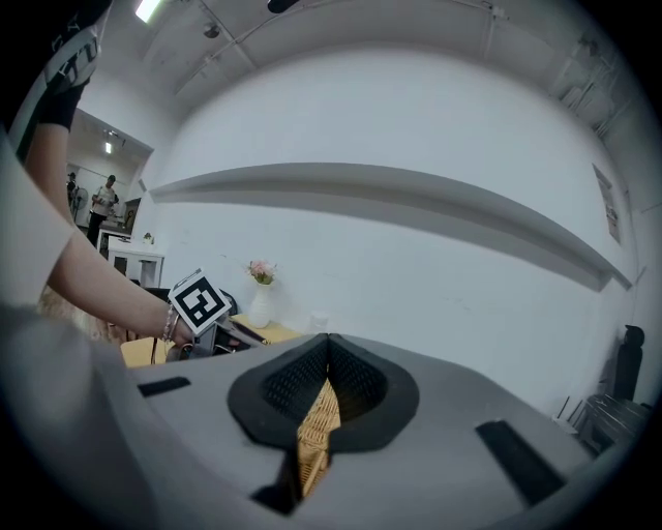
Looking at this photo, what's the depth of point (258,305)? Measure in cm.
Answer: 62.4
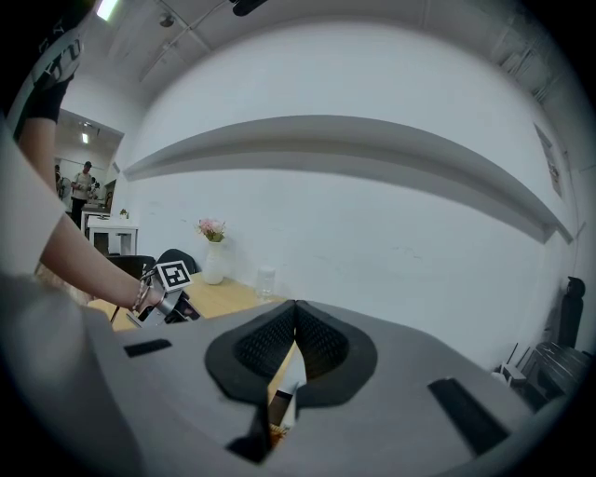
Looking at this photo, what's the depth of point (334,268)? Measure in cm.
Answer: 54.6
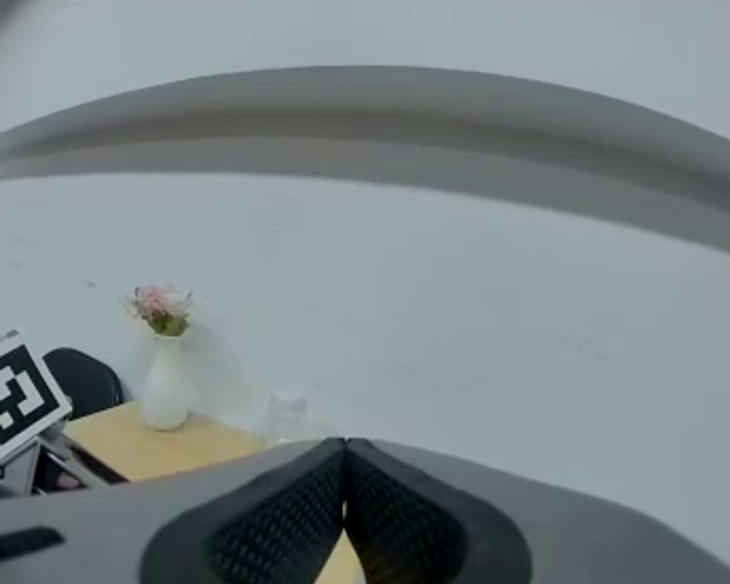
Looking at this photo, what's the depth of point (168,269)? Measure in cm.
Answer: 70.8
